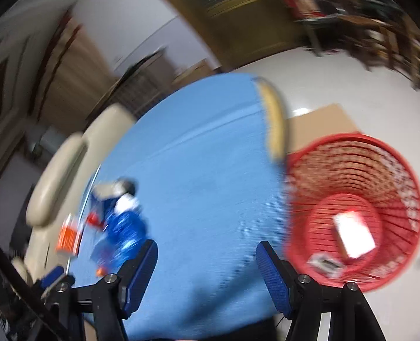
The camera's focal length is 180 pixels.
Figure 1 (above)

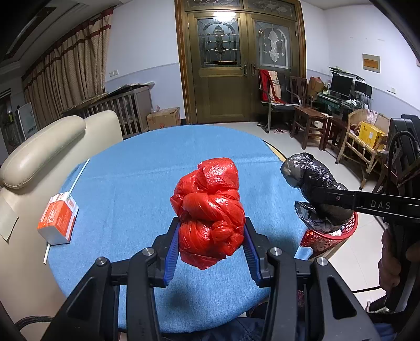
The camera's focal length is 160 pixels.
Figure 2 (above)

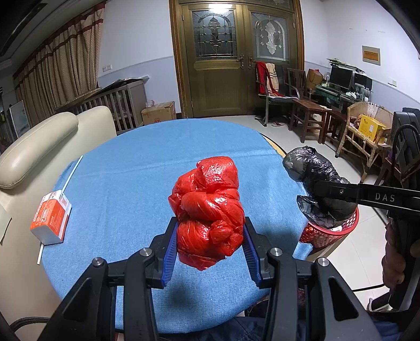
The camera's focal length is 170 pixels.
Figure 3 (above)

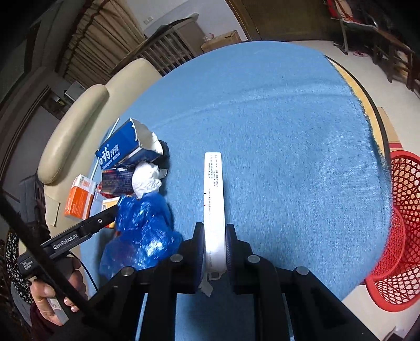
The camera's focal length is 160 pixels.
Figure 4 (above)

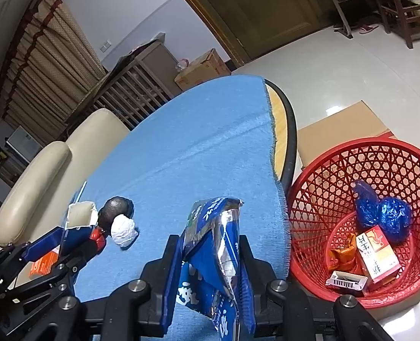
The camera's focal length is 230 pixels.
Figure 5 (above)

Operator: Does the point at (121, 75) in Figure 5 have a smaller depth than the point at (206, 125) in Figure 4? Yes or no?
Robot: No
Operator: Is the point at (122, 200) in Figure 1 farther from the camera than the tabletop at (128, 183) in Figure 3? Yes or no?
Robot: No
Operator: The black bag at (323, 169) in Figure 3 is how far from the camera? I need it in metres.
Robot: Roughly 0.168 meters
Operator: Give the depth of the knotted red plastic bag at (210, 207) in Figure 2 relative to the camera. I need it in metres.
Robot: Roughly 0.093 meters
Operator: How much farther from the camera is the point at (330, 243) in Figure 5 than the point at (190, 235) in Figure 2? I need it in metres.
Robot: 0.254 meters
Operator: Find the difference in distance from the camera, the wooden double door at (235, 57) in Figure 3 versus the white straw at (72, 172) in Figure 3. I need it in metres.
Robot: Roughly 1.680 meters
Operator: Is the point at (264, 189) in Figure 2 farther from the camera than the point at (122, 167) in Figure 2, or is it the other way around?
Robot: The point at (122, 167) in Figure 2
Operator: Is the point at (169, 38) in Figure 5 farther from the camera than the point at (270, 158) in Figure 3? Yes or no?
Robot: Yes
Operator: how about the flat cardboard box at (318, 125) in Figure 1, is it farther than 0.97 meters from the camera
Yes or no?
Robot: No
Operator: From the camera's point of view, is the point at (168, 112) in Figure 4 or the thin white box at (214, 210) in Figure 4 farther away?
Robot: The point at (168, 112) in Figure 4
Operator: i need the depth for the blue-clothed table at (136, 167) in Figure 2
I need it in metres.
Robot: Roughly 0.514 meters
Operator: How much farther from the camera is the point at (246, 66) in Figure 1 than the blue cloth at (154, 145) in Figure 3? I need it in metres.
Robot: 1.612 meters
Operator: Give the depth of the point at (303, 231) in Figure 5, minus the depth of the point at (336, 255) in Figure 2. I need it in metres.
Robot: -0.374 meters
